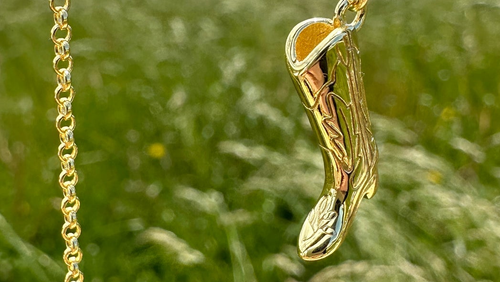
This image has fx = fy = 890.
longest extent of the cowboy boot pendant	2 cm
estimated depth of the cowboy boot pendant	7 cm
